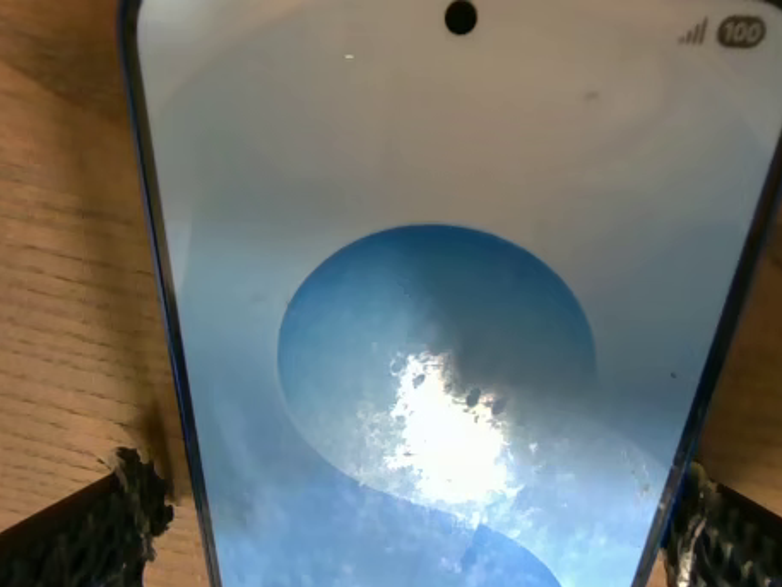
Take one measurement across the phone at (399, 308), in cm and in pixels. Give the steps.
Real size ≈ 8.4 cm
Endpoints: (165, 308), (740, 308)
Apparent size = 740 - 165 = 575 px
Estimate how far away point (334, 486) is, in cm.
9.5
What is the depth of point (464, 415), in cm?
8.7
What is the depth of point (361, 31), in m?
0.065
